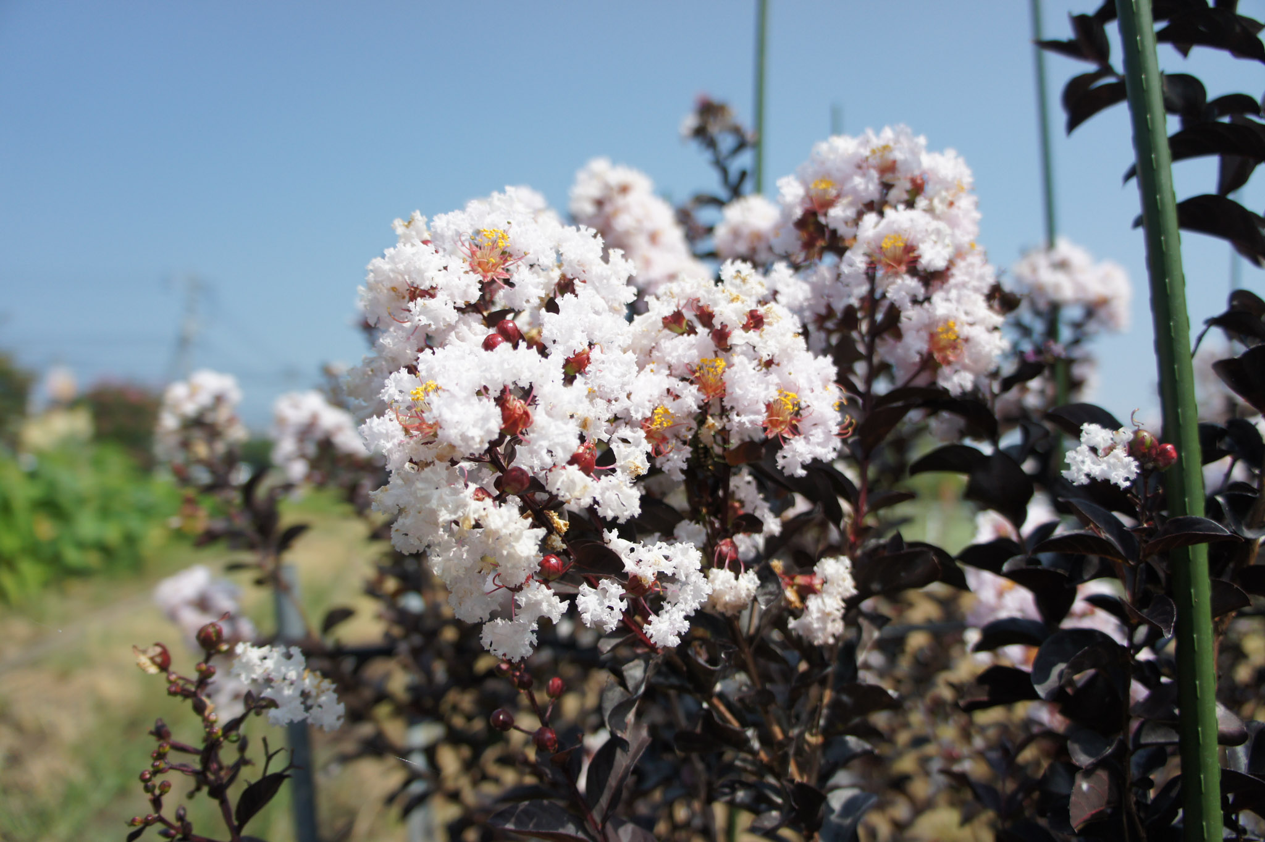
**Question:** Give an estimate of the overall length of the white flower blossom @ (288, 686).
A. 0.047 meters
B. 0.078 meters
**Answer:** A

